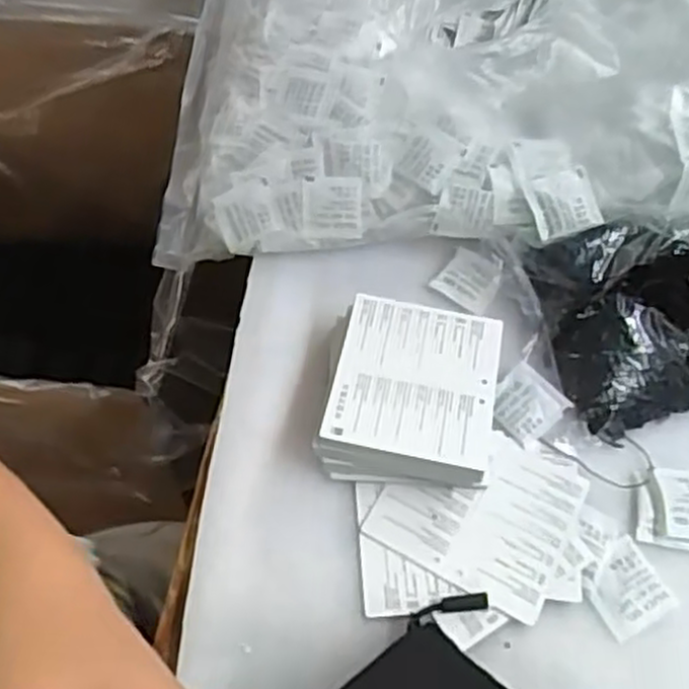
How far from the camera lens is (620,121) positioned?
529 mm

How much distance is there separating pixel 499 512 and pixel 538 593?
0.154 feet

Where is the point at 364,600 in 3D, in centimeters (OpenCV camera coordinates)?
(1.0, 13.1, 41.7)

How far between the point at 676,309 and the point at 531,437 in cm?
11.9

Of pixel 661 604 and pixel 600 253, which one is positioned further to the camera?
pixel 600 253

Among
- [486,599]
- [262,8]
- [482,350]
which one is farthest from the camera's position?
[262,8]

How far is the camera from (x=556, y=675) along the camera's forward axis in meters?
0.402

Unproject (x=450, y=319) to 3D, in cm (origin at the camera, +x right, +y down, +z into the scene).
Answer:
(6.4, -1.6, 47.5)

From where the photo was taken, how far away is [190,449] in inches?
28.24

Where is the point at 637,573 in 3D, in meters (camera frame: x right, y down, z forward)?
(0.156, 0.121, 0.427)

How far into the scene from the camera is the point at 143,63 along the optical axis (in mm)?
926

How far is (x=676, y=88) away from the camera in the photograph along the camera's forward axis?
53.7 cm

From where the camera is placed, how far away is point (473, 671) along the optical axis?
0.381 meters

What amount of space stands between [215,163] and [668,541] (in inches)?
14.94

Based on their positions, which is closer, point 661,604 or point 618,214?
point 661,604

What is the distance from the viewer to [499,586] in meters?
0.420

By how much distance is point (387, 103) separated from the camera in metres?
0.531

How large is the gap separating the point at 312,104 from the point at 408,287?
14.2 cm

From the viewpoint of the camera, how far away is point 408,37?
57.0 centimetres

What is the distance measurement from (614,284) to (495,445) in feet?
0.398

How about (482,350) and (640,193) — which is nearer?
(482,350)

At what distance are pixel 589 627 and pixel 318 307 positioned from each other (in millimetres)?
243

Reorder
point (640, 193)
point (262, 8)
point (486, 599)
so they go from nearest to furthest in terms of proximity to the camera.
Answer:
1. point (486, 599)
2. point (640, 193)
3. point (262, 8)
